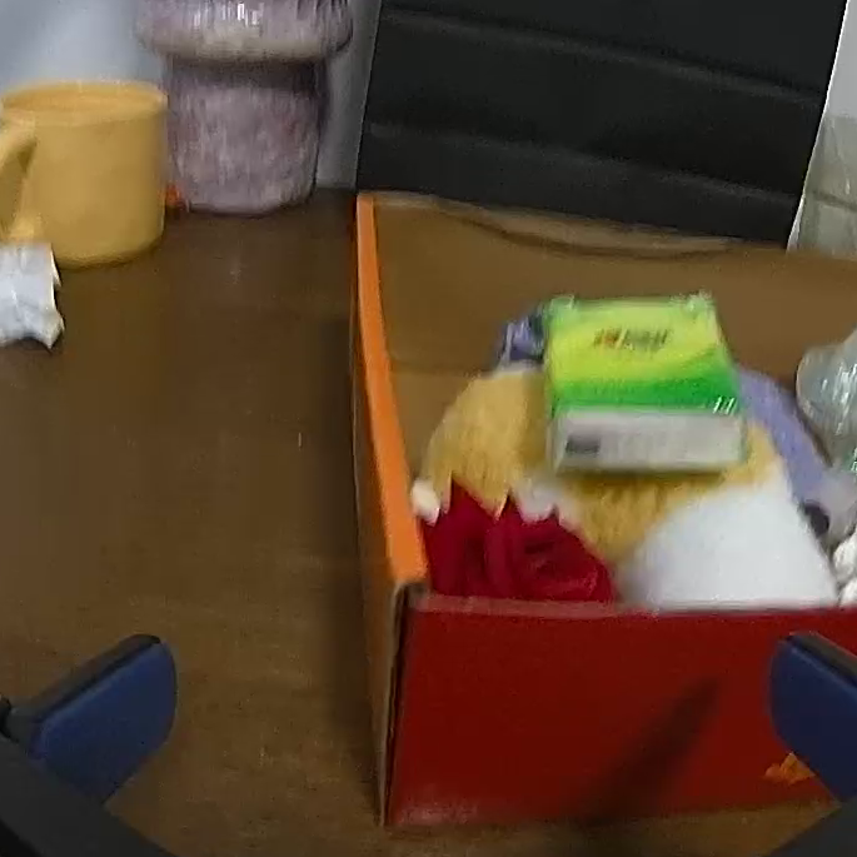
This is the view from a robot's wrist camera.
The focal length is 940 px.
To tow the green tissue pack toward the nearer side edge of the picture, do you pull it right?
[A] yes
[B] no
A
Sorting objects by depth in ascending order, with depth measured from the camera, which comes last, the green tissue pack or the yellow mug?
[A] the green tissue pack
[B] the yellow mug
B
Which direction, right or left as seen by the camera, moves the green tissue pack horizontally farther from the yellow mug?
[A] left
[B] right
B
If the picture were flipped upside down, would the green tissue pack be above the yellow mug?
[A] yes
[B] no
A
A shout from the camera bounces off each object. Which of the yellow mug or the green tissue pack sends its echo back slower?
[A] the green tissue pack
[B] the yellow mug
B
